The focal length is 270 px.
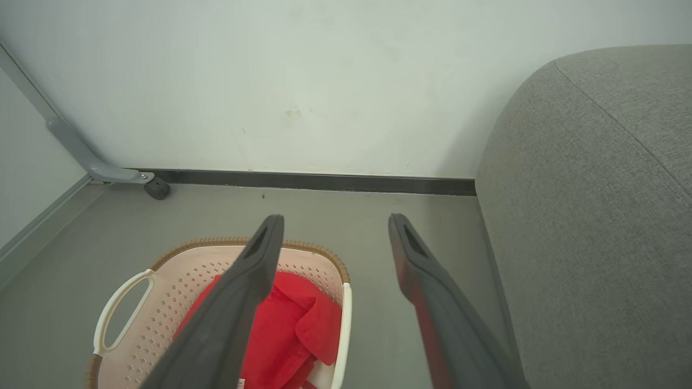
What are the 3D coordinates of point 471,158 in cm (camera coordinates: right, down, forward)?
(25.1, -11.9, 53.2)

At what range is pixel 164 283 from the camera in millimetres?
385

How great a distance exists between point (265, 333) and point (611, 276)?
0.374 meters

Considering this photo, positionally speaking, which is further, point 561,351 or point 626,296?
point 561,351

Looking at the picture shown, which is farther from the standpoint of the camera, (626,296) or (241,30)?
(241,30)

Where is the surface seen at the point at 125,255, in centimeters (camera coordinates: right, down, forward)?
(-51.0, 9.1, 58.3)

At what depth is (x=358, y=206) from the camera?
0.614m

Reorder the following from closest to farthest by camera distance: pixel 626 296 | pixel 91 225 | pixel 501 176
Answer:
pixel 626 296, pixel 501 176, pixel 91 225

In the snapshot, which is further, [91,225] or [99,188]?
[99,188]

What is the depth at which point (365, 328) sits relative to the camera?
43.1cm

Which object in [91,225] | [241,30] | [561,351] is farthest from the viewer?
[91,225]

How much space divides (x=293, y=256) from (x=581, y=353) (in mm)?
329

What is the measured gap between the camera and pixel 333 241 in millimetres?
554

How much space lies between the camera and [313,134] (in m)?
0.557

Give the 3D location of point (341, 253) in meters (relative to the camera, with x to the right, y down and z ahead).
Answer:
(-0.012, 0.076, 0.531)

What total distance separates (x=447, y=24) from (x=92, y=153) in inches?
36.39

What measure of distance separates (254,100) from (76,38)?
1.241 ft

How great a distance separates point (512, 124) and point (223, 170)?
0.637 m

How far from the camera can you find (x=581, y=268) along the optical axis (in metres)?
0.206

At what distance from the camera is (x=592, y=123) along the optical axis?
0.230m

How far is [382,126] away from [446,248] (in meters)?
0.271

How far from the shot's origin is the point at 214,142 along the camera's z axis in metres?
0.617

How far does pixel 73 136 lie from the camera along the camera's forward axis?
0.635 meters
